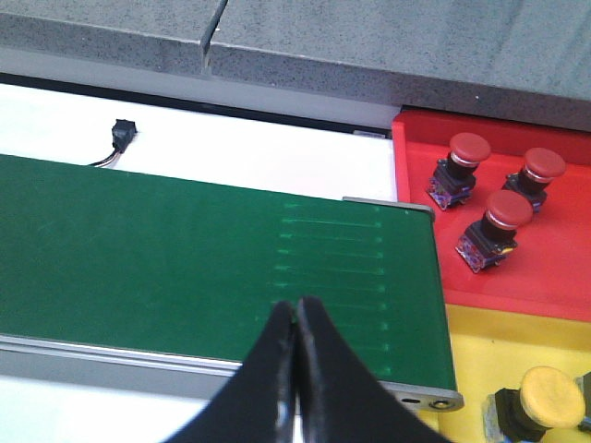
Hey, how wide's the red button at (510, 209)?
3.6 cm

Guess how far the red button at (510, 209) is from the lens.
37.7 cm

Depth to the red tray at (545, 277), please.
42.9 cm

